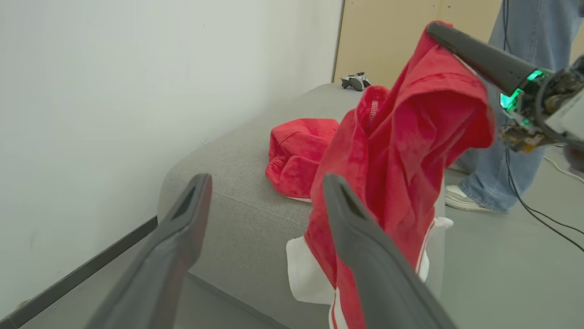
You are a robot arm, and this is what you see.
need distance the spot at pixel (309, 60) to the spot at pixel (264, 0)
I need it in mm. Digits only.
622
need distance the spot at pixel (51, 233) to the spot at pixel (113, 33)
I need it in mm. Digits only.
526
need distance the spot at pixel (49, 185) to the spot at pixel (512, 63)
I need it in mm. Digits only.
857
Could you check which is nearer to the camera, the spot at pixel (113, 33) or the spot at pixel (259, 286)?
spot at pixel (259, 286)
Quick one: the spot at pixel (264, 0) nearer the lens than the spot at pixel (309, 60)?
Yes.
